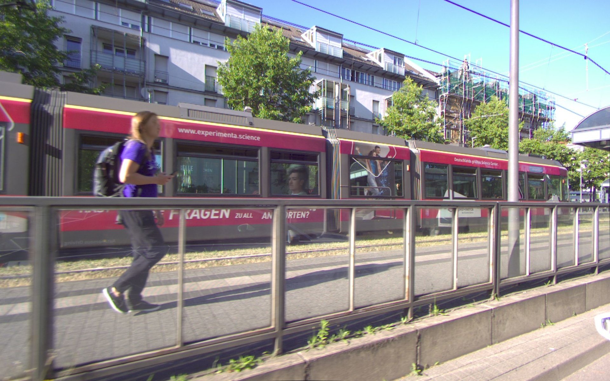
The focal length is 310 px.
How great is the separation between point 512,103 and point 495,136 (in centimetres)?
3788

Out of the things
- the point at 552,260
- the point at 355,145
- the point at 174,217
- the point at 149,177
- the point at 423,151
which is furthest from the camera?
the point at 423,151

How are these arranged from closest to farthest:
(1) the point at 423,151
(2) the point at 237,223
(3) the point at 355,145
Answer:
(2) the point at 237,223, (3) the point at 355,145, (1) the point at 423,151

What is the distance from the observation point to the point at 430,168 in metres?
11.2

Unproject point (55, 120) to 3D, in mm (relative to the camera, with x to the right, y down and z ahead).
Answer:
(-4846, -1339, 6012)

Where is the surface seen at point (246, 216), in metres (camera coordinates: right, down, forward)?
(-1.53, 0.58, 7.84)

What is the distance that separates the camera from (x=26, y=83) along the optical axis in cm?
602

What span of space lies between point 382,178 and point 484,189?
18.8 ft

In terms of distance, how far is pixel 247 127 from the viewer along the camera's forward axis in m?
7.91

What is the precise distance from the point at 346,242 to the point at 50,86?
7.40 m

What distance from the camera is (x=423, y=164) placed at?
1124 cm

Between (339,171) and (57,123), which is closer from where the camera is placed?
(57,123)

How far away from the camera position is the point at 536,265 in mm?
3979

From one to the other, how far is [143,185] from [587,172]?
6945 cm

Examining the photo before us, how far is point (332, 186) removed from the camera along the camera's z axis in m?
9.13

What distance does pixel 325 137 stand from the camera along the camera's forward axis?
908 centimetres

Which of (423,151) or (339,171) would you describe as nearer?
(339,171)

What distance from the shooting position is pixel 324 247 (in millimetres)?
7677

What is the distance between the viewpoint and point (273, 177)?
8.21m

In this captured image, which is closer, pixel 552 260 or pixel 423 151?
pixel 552 260

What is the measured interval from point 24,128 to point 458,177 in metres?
12.7

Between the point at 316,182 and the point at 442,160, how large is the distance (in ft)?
17.1

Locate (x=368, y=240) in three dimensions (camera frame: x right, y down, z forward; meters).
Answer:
(1.71, 1.30, 8.83)
